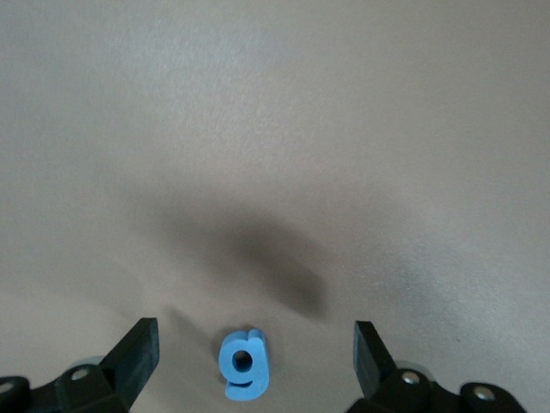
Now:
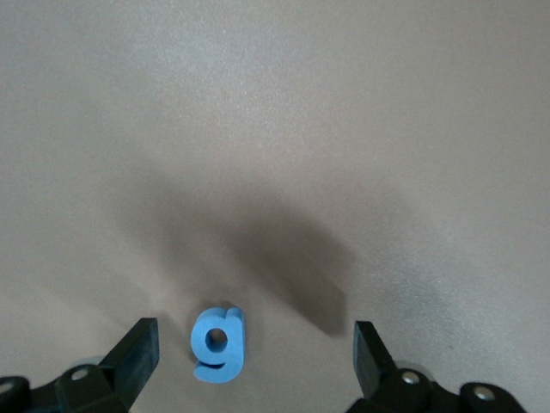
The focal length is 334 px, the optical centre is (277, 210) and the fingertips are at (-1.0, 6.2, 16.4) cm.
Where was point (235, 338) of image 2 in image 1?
[259, 358]
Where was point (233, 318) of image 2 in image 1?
[255, 339]
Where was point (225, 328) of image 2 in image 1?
[249, 349]
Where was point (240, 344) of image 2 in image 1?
[264, 363]
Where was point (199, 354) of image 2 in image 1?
[228, 375]
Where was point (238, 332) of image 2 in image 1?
[261, 352]
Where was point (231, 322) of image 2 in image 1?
[253, 343]
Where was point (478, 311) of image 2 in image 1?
[478, 303]
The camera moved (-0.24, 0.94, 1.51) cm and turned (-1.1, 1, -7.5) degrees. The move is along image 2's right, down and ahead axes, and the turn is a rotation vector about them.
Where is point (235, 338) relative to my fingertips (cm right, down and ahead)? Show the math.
Same point in image 1: (259, 358)
Lens distortion: small
Without the rotation = (259, 358) rotated by (1.1, -1, 7.5) degrees = (235, 347)
Parallax in y = 347 - 338 = 9 px, too small to triangulate
Estimated depth ≈ 14.6 cm
Right of the camera = (x - centre x) * depth / focal length = (235 - 277) * 14.6 / 334 = -1.8 cm
Down from the camera = (y - centre y) * depth / focal length = (338 - 210) * 14.6 / 334 = 5.6 cm
Offset = (right, down, depth) - fingertips = (-1.8, 5.6, 14.6) - (-1.0, 6.2, 16.4) = (-0.8, -0.6, -1.8) cm
Between the fingers? yes
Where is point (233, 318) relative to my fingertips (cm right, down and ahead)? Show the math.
Same point in image 1: (255, 339)
Lens distortion: small
Without the rotation = (255, 339) rotated by (1.1, -1, 7.5) degrees = (233, 328)
Parallax in y = 328 - 318 = 10 px
Pixels from centre = 328 - 210 = 118 px
Depth = (focal length * move down - pixels from centre * move ahead) / parallax = (334 * 0.94 - 118 * 1.51) / 10 = (313.96 - 178.18) / 10 = 135.78 / 10 = 13.6 cm
Right of the camera = (x - centre x) * depth / focal length = (233 - 277) * 13.6 / 334 = -1.8 cm
Down from the camera = (y - centre y) * depth / focal length = (318 - 210) * 13.6 / 334 = 4.4 cm
Offset = (right, down, depth) - fingertips = (-1.8, 4.4, 13.6) - (-1.0, 6.2, 16.4) = (-0.8, -1.8, -2.8) cm
Between the fingers? no
